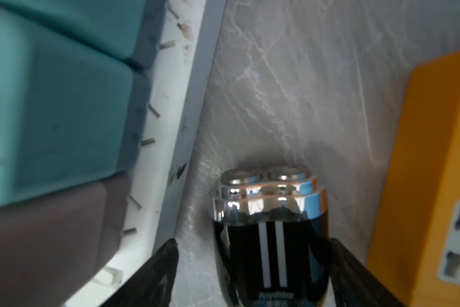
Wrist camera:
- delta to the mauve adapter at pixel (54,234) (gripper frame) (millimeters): left 61 / up 40 / back 25
